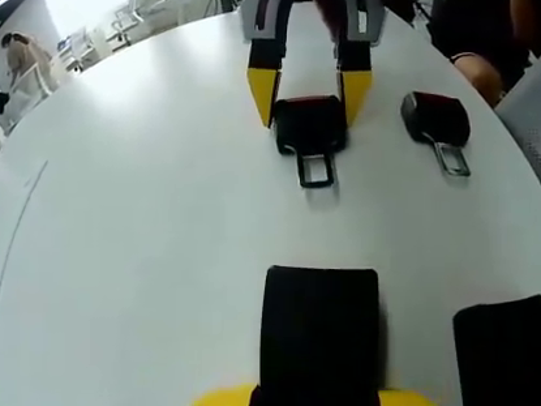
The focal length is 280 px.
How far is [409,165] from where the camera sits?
0.589 ft

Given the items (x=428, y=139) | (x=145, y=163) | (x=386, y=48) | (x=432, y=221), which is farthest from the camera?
(x=386, y=48)

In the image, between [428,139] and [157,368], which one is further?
[428,139]

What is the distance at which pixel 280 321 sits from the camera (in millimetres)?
99

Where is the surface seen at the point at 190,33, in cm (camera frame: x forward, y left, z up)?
(46.3, 16.7, 34.3)

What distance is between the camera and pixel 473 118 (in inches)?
8.16

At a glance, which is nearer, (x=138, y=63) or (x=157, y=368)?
(x=157, y=368)

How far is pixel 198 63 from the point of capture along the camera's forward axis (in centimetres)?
33.8

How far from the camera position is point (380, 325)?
0.400 feet

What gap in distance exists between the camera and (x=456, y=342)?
0.341ft

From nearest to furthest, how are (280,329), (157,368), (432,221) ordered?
(280,329), (157,368), (432,221)

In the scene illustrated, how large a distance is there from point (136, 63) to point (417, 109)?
1.561 ft

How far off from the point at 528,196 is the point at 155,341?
0.946ft

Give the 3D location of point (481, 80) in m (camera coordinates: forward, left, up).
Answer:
(0.525, -0.531, 0.362)

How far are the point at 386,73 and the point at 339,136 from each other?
0.450 ft

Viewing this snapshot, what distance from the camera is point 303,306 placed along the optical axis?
101 millimetres

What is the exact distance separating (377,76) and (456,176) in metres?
0.15

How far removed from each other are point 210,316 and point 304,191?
0.315ft

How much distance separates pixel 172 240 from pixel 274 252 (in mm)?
69

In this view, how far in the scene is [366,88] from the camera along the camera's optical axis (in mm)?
184

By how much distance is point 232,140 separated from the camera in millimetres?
219

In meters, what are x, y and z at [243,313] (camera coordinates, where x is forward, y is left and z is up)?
(0.138, 0.016, -0.058)

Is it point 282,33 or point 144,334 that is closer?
point 144,334
